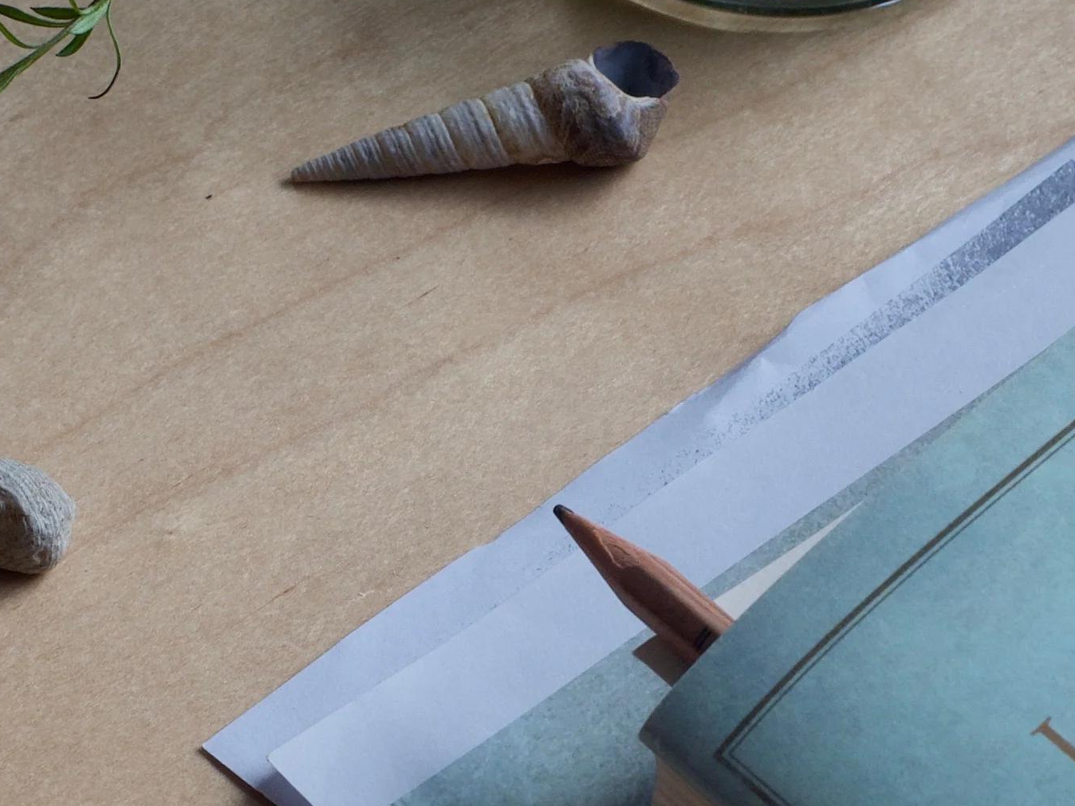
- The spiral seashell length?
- 6 centimeters.
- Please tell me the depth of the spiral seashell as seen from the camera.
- 55 centimeters.
